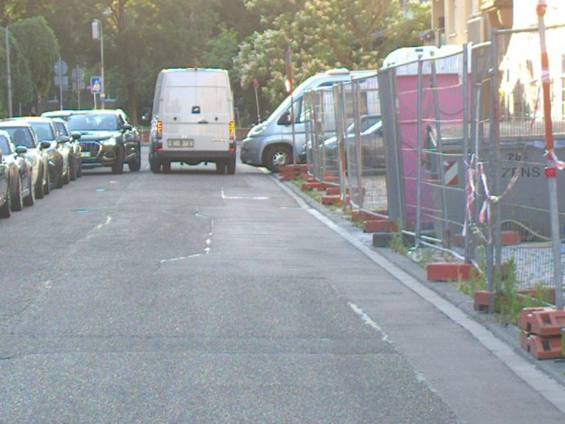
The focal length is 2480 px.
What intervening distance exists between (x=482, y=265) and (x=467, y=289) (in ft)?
1.97

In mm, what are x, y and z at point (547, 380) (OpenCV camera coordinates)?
(1478, 938, 13950)

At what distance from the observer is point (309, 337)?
1631 centimetres

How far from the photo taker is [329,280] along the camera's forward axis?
860 inches

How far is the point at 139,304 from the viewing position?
18.8m

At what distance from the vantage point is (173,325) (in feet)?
56.3

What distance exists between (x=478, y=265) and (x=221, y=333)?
5034 millimetres

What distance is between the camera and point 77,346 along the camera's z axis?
15.7 meters

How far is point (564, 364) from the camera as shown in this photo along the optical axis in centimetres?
1452

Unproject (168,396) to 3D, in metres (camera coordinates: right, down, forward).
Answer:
(-0.60, 0.96, 13.06)

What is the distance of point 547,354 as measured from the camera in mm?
14986

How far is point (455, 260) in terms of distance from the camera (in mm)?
24649

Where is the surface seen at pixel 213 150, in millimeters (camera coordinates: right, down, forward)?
(-1677, -1483, 60434)

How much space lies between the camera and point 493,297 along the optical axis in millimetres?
19225
